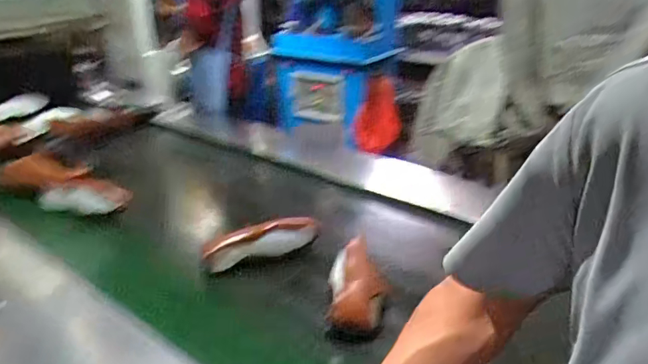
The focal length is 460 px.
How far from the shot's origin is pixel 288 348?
917mm

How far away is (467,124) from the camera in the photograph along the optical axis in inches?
68.12

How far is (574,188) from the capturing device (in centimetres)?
30.1

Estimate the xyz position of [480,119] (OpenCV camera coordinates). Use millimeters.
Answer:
(589, -234, 1737)

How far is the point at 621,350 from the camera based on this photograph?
26.1 cm

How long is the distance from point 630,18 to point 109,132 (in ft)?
6.160

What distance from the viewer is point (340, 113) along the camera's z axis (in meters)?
2.827

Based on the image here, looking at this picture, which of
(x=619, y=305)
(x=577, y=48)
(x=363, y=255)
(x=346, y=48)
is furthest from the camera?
(x=346, y=48)

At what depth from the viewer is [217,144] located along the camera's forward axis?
1.733m

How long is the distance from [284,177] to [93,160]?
0.865m

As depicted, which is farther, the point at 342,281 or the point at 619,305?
the point at 342,281

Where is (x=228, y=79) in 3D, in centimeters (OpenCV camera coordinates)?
(-45.7, -49.2, 221.4)

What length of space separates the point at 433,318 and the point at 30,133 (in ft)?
5.989

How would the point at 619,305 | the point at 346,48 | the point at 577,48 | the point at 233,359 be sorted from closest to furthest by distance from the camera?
the point at 619,305 → the point at 233,359 → the point at 577,48 → the point at 346,48

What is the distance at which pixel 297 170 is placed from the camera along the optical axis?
1.530 meters

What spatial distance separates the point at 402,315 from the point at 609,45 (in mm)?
1236

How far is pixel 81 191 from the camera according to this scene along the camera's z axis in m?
1.253

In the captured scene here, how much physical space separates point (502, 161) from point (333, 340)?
92.5cm

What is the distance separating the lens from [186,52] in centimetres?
213.2

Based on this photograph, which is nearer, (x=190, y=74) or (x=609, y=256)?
(x=609, y=256)

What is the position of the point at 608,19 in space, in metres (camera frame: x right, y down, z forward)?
(0.926, -0.528, 1.501)

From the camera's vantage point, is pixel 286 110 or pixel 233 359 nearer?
pixel 233 359

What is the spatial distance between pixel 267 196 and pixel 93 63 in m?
1.394
